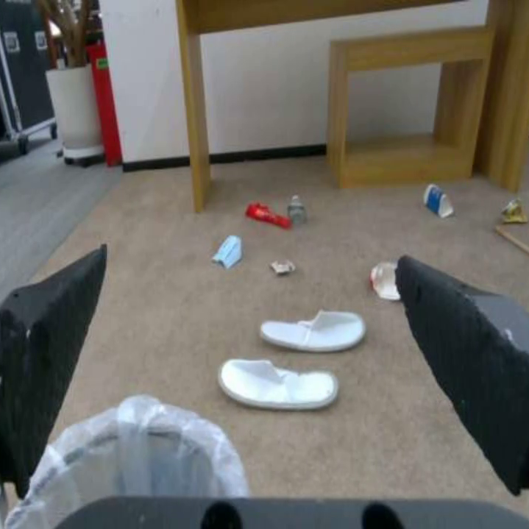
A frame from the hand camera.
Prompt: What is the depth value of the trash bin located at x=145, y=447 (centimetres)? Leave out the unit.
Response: 41.7

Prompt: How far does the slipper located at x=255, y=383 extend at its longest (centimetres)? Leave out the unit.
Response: 25.5

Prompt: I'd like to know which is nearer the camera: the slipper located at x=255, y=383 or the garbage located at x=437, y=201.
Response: slipper

